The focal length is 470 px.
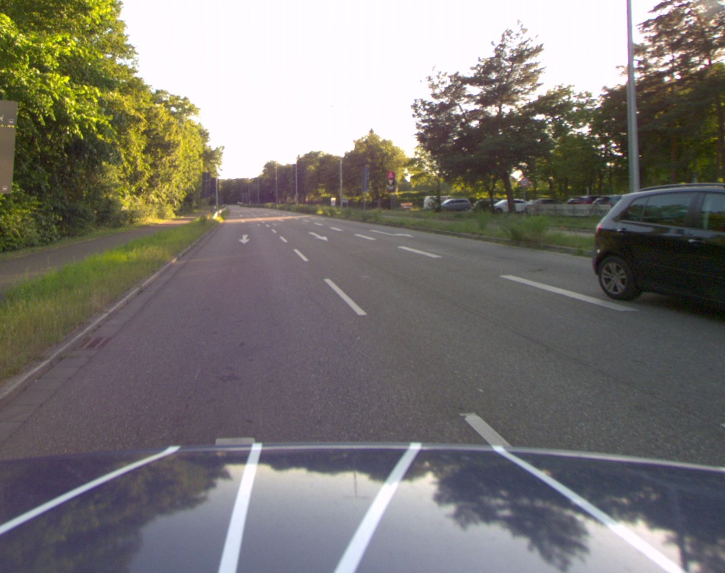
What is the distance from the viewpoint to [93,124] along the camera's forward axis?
37.3 ft

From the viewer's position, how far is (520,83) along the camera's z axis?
38252 millimetres

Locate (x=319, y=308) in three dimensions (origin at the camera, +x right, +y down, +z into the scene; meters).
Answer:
(-0.73, 0.33, 7.58)

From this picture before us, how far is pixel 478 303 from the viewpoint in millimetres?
8032

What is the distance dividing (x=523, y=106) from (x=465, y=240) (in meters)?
25.9

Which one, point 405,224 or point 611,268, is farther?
point 405,224

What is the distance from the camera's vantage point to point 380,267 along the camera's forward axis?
39.1 ft

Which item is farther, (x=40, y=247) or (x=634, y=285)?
(x=40, y=247)

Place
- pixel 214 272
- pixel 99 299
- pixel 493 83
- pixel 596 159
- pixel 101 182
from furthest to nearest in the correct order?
pixel 596 159 → pixel 493 83 → pixel 101 182 → pixel 214 272 → pixel 99 299

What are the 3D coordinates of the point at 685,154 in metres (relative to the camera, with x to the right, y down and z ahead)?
(26.78, -11.70, 46.04)

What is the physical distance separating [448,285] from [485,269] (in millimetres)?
2169

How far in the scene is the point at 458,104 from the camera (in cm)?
3915

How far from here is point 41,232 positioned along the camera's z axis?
14.9 meters

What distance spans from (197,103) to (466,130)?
38.2 metres

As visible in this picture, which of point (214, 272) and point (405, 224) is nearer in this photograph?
point (214, 272)

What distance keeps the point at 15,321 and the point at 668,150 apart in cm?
5745

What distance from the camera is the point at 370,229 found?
25170 millimetres

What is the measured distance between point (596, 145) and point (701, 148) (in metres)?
7.65

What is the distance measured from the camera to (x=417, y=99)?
37952mm

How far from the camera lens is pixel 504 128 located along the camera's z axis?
43.3 m

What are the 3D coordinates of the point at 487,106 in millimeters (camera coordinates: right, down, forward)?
(9553, -14256, 38424)

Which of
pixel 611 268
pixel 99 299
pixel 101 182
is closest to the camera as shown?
pixel 99 299

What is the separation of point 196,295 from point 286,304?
1.95 m
